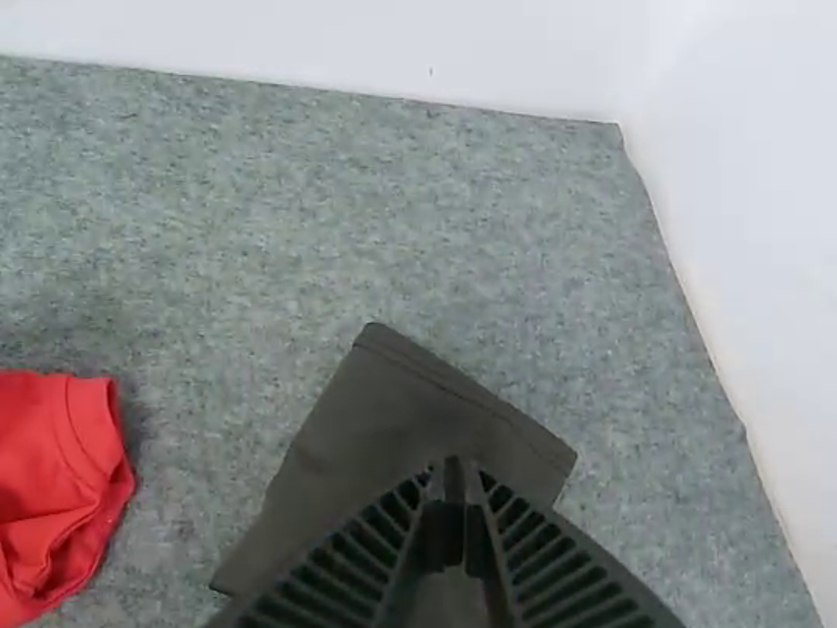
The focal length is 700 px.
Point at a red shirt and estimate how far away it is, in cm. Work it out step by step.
Position in the image: (66, 474)
Endpoints: (67, 376), (67, 596)
Size in the image = 596 − 376 = 220 px
Actual size ≈ 10.0 cm
Distance = focal length × actual size ÷ size in the image = 700 × 10.0 ÷ 220 = 31.8 cm
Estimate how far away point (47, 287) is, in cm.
37.5
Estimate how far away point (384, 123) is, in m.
0.526
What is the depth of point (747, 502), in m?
0.508
